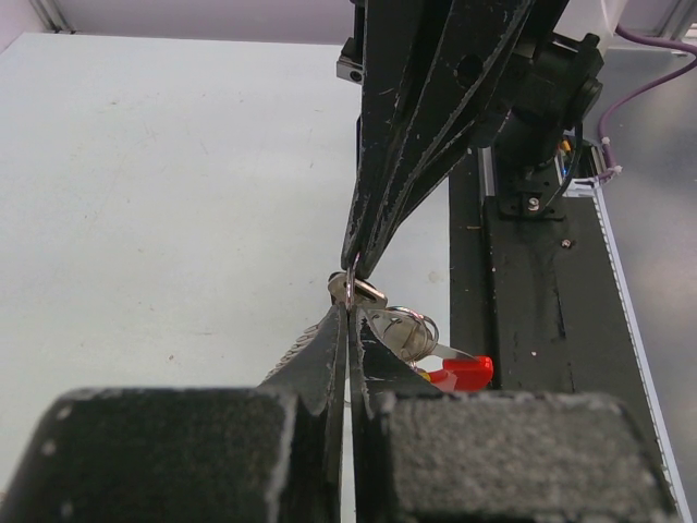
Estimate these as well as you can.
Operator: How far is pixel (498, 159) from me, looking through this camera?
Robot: 19.5 inches
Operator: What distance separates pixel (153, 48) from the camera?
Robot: 26.3 inches
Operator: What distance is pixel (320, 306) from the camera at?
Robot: 16.0 inches
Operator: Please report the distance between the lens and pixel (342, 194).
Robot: 19.2 inches
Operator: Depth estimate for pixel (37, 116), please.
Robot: 22.8 inches
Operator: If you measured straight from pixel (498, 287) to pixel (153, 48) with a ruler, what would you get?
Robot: 25.2 inches
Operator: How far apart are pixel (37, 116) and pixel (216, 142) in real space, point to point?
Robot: 10.5 inches
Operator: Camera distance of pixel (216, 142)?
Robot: 21.3 inches
